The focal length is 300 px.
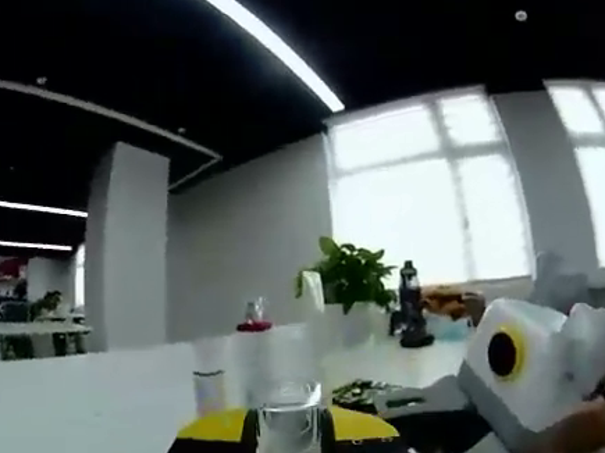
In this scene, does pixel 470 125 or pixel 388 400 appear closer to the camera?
pixel 388 400

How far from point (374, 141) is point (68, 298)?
515.2 cm

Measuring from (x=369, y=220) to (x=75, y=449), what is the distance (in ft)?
8.180

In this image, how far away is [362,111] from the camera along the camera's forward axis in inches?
105.38

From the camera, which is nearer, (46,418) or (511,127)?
(46,418)

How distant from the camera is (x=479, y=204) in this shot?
2076mm

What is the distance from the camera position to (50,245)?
3.771 metres

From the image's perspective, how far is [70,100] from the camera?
5.834 ft

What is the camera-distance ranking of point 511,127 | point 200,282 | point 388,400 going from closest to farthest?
1. point 388,400
2. point 511,127
3. point 200,282

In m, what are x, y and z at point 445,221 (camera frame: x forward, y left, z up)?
(2.188, -1.157, 0.075)

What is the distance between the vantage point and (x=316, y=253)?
2.619 meters

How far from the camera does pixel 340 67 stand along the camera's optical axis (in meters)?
2.384

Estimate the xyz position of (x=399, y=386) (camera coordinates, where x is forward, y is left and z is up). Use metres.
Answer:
(0.408, -0.164, -0.253)

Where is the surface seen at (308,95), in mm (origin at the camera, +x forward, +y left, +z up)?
(2732, -73, 1317)

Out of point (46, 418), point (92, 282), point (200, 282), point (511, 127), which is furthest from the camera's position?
point (200, 282)

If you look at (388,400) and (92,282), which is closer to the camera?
(388,400)

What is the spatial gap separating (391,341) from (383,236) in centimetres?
165.5

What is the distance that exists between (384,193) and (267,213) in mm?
1177

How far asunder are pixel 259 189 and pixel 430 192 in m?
1.713

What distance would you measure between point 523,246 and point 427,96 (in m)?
1.551

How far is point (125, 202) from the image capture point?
250.7cm

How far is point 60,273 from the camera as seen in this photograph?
3.760 meters

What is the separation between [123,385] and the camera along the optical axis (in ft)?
1.422
